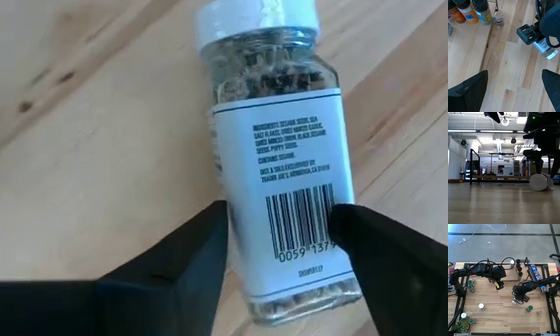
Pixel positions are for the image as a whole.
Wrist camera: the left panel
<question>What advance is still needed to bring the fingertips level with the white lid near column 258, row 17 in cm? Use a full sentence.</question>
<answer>The remaining forward travel before the fingers are even with the white lid near column 258, row 17 is 1.3 cm.</answer>
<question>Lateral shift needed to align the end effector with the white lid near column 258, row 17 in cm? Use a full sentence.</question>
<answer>Taken left-right from the claw, the white lid near column 258, row 17 is located 1.0 cm left.</answer>
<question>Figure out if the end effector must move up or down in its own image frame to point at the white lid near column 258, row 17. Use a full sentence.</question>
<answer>To line up on the white lid near column 258, row 17, the camera view shows the gripper should go up.</answer>
